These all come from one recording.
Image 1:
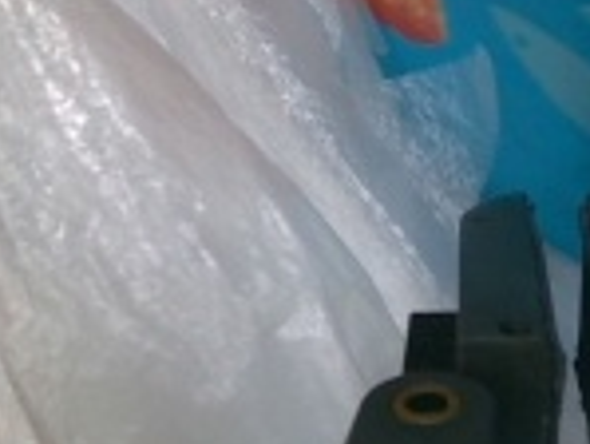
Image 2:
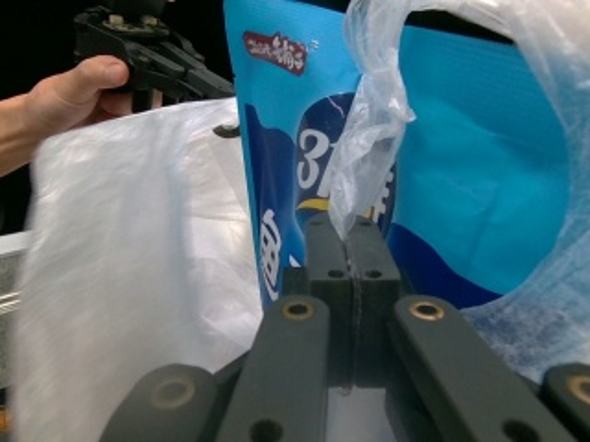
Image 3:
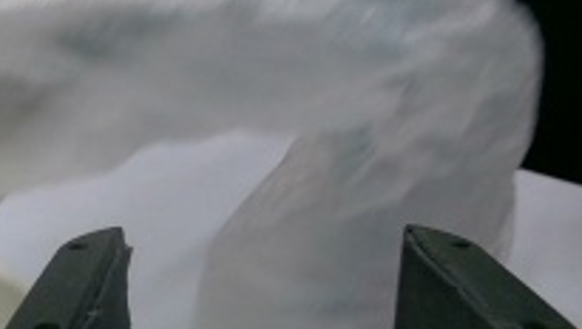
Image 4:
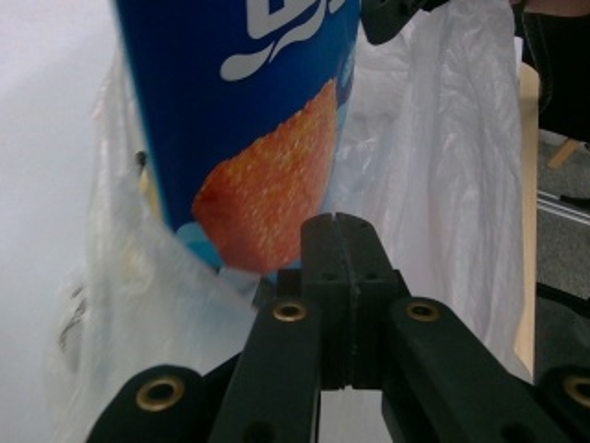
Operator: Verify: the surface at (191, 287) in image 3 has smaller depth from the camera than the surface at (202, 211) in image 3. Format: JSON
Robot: {"estimate": true}
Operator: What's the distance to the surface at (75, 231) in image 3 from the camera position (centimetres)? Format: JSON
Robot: {"estimate_cm": 44.4}
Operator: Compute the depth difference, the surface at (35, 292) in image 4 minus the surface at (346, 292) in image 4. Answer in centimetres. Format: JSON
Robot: {"estimate_cm": 11.1}
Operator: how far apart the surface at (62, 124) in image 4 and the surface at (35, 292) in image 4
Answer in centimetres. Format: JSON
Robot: {"estimate_cm": 12.4}
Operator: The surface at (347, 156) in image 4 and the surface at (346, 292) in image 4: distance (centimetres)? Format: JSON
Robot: {"estimate_cm": 20.3}
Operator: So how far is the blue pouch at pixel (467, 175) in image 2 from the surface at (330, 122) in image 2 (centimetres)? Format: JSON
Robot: {"estimate_cm": 5.7}
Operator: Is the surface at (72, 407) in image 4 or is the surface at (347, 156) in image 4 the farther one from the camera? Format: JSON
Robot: {"estimate": "surface at (347, 156) in image 4"}
